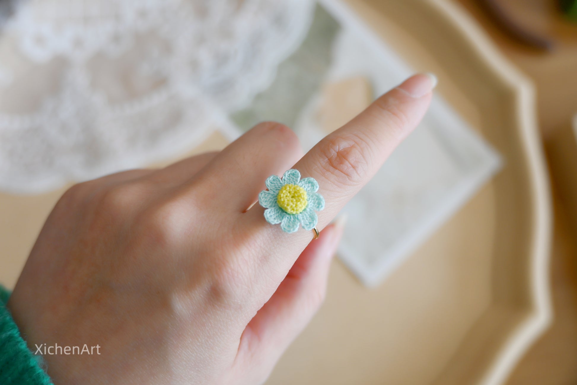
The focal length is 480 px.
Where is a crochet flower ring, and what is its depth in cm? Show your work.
Pixel: (291, 201)
Edge pixels: (265, 183), (318, 218)
Size in pixels = sqrt((318 - 265)**2 + (218 - 183)**2) = 64 px
Actual size ~ 2.1 cm
Depth = focal length * actual size / size in pixels = 480 * 2.1 / 64 = 15.8 cm
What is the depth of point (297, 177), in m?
0.16
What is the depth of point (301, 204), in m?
0.15
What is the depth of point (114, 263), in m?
0.17
